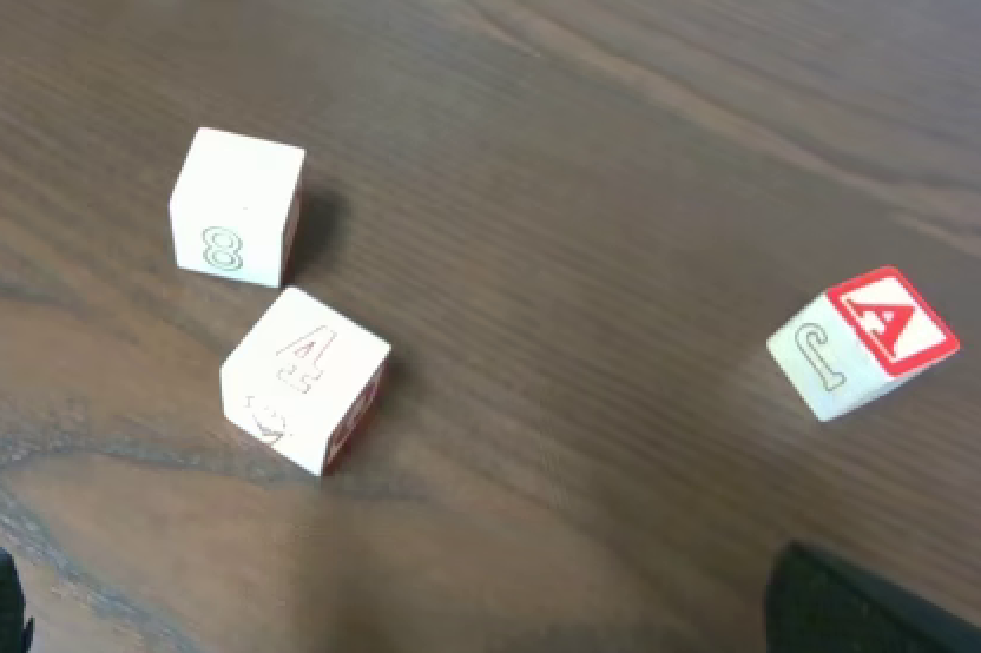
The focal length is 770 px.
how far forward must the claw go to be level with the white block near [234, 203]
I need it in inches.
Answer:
Roughly 4.7 in.
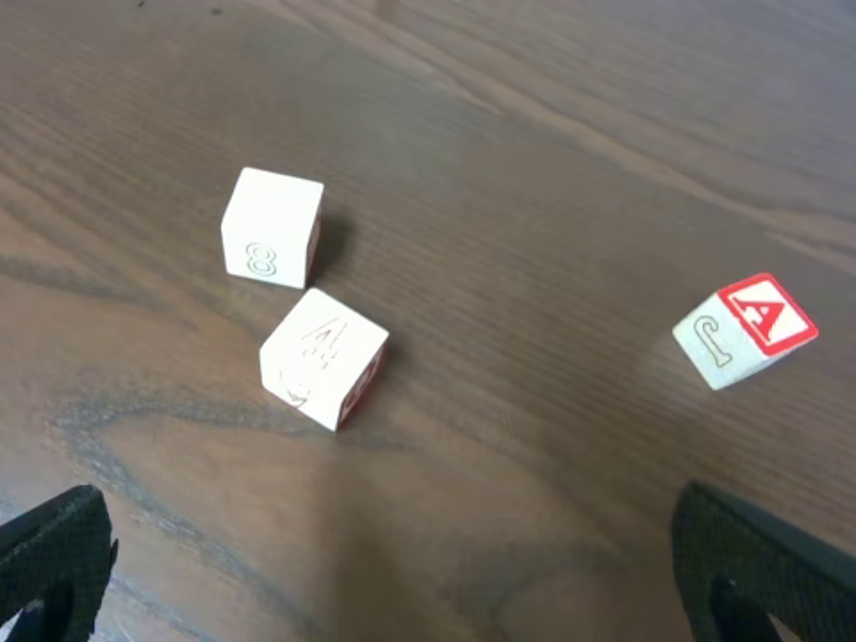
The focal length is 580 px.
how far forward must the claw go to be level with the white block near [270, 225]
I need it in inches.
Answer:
Roughly 4.7 in.
